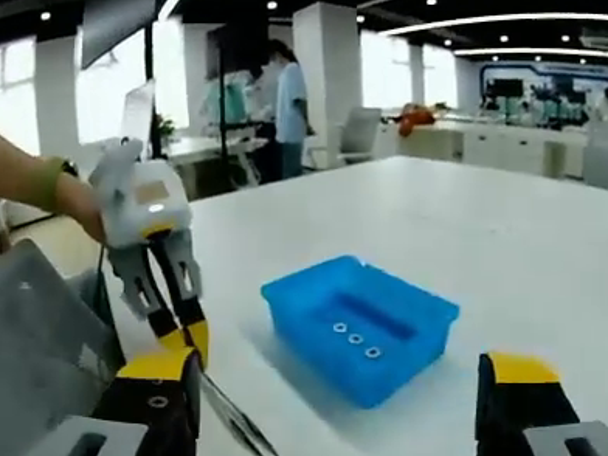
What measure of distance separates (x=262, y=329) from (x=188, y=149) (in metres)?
2.092

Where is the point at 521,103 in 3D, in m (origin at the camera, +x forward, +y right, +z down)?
(4.022, 3.389, -1.905)

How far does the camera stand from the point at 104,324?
1.134 feet

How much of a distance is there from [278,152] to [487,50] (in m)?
4.586

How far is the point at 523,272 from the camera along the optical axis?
391 mm

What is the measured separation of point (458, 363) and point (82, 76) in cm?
444.2

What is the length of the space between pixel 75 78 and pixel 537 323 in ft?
14.831

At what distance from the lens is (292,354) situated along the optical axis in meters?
0.316

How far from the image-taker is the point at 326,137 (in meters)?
3.906

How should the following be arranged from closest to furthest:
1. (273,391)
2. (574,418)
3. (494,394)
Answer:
(574,418) < (494,394) < (273,391)

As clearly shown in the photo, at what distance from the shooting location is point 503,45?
414.7 centimetres

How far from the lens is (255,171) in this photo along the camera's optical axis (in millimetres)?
2383

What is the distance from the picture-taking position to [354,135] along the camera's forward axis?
2309 mm

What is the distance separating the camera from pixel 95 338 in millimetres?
309

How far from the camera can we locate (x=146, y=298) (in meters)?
0.267

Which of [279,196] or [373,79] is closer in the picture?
[279,196]

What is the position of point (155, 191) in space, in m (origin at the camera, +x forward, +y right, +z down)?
(0.234, -0.115, -0.026)

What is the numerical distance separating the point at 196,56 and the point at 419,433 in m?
4.576

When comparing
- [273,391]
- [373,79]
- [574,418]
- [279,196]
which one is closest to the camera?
[574,418]

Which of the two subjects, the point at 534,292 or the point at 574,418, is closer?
the point at 574,418

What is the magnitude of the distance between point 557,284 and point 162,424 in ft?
1.527

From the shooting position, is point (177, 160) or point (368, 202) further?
point (177, 160)

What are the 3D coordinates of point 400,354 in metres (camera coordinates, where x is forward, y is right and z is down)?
(0.228, 0.071, 0.097)
